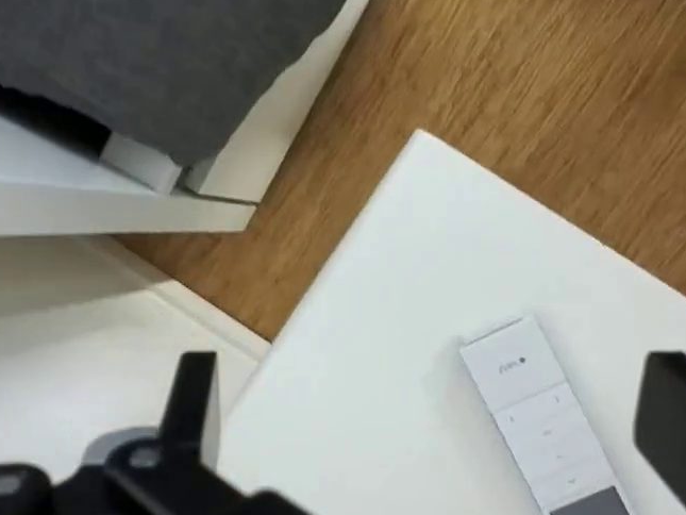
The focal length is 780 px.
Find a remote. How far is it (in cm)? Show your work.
Location: (546, 421)
Opposite edges: (512, 456), (587, 418)
Span in pixels = √((587 - 512)² + (456 - 418)²) = 84 px
Real span ≈ 4.2 cm
Depth = focal length × real span / span in pixels = 780 × 4.2 / 84 = 39.0 cm
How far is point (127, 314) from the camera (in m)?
0.910
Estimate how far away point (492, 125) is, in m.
1.009
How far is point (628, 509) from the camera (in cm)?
39.5
